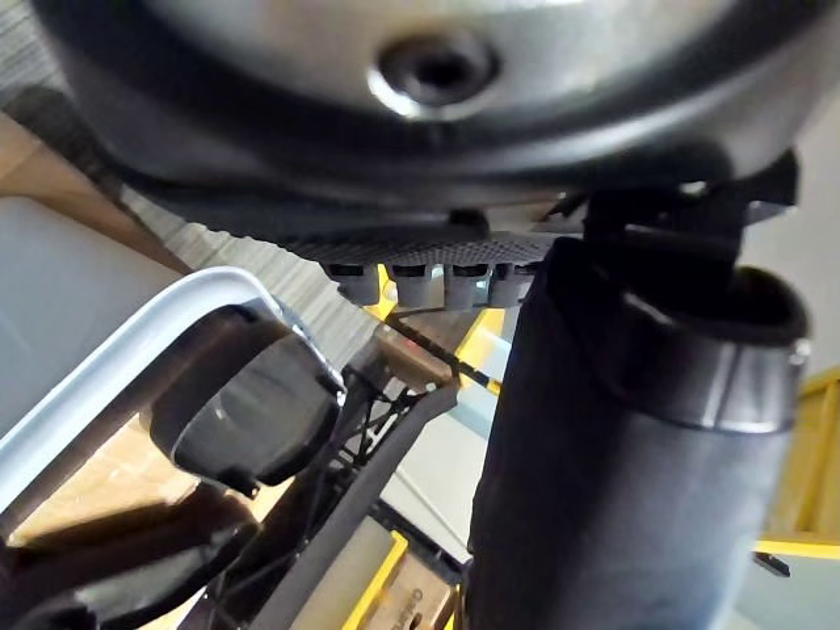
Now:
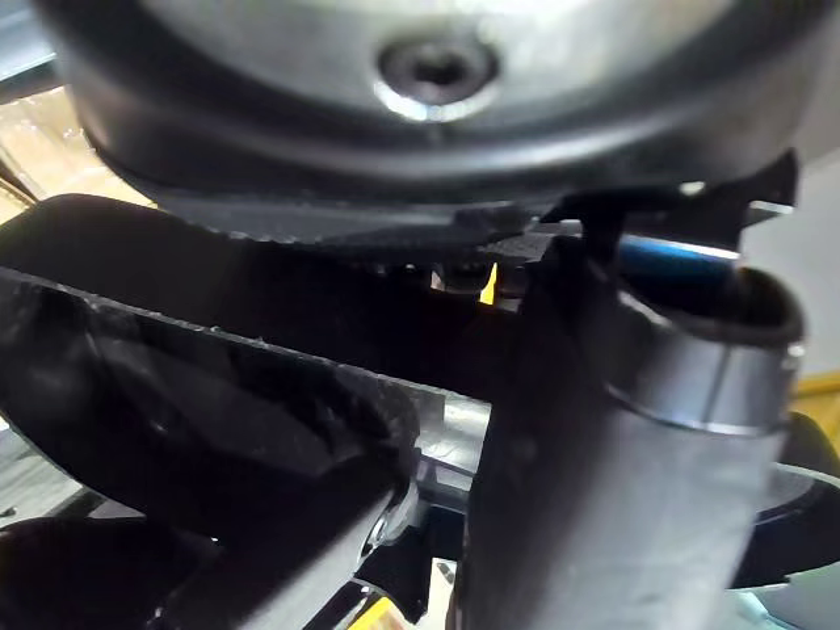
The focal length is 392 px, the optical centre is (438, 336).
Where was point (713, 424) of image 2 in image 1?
moved
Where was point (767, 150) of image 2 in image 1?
on the gripper
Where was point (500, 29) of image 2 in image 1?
moved
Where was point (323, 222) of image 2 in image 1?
on the gripper
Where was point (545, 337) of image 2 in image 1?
on the gripper
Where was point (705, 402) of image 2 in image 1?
moved
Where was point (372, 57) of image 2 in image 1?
moved
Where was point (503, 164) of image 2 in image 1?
moved
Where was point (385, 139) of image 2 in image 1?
moved
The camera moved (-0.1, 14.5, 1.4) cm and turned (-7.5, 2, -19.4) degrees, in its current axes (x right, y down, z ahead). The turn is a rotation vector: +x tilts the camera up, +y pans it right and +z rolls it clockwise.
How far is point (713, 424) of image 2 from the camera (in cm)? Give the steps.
Same point in image 1: it moved, so can't triangulate
Depth by eye ≈ 4.4 cm
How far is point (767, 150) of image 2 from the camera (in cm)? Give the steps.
Same point in image 1: it moves with the camera, so can't triangulate
Depth by eye ≈ 4.7 cm
